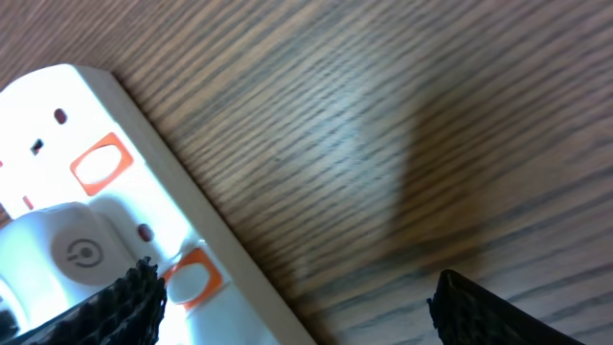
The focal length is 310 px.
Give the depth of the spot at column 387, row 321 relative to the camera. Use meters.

Somewhere near 0.115 m.

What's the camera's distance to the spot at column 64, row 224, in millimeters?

90 mm.

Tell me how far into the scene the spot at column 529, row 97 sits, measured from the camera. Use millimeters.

Somewhere near 94 mm.

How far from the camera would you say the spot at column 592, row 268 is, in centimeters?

I'd say 9.5 cm.

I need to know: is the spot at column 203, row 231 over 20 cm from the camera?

No.

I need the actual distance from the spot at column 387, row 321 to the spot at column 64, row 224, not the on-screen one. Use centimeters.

I get 11.1 cm.

